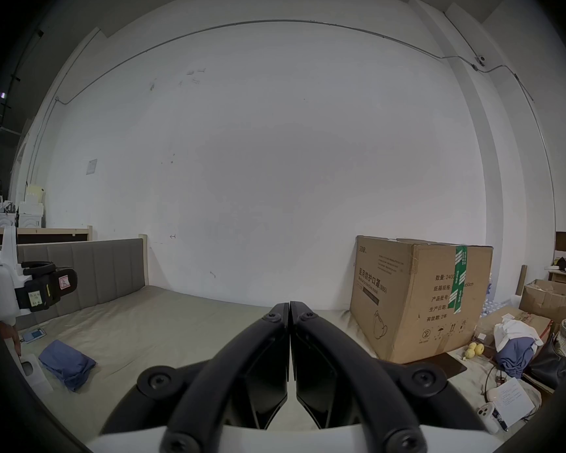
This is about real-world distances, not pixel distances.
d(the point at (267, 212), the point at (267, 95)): 88.5 cm
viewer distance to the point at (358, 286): 100.4 cm
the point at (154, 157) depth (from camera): 119.6 cm
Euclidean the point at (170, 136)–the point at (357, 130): 142.0 cm
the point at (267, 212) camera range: 115.3 cm
